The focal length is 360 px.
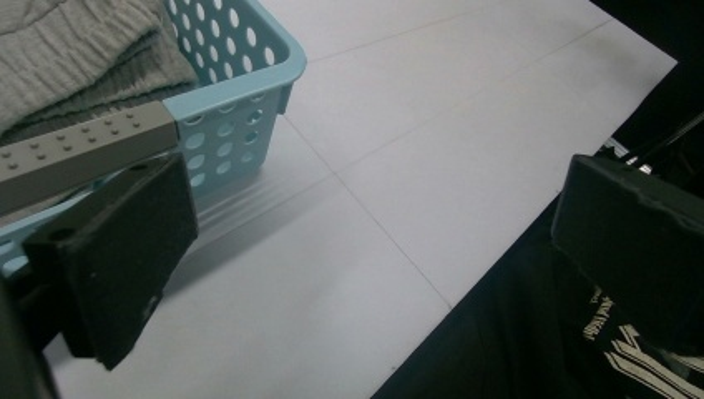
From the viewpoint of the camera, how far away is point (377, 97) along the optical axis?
28.3 cm

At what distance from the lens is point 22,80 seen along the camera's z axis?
0.515ft

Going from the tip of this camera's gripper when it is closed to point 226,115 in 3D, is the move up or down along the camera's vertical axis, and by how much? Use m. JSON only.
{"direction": "up", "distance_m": 0.030}

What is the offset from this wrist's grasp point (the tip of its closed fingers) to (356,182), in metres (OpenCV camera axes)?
(-0.002, -0.007, 0.126)

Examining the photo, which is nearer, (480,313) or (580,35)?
(480,313)

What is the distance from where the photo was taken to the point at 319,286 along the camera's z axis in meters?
0.190

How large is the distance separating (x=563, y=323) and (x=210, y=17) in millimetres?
293

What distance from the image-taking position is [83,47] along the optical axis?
16.7 centimetres

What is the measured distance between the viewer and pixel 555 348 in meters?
0.239

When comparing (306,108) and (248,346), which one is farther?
(306,108)

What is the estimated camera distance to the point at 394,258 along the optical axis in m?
0.212

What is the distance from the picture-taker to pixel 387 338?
0.186 meters

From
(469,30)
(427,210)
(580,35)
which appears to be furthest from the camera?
(580,35)

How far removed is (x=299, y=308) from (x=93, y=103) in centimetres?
14.1

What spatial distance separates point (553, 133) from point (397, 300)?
9.27 inches

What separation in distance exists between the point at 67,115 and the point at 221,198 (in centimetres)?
7.9

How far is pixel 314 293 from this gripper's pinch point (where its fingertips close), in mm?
98

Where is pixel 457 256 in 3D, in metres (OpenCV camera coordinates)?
(0.066, 0.036, 0.226)

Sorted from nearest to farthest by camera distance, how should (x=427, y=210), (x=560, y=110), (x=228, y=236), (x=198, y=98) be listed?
(x=198, y=98), (x=228, y=236), (x=427, y=210), (x=560, y=110)

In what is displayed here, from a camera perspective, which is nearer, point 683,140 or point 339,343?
point 339,343

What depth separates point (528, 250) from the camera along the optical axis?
0.281 metres

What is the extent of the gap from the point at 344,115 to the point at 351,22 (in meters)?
0.120

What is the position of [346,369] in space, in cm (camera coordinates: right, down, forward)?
(-0.3, 8.1, 17.2)

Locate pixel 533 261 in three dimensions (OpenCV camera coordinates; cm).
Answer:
(14.1, 4.8, 27.8)

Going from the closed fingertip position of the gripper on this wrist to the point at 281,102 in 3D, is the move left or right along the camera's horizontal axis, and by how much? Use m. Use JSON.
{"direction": "left", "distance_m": 0.038}

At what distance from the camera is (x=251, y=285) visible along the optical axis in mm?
179

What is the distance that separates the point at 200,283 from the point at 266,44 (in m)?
0.117
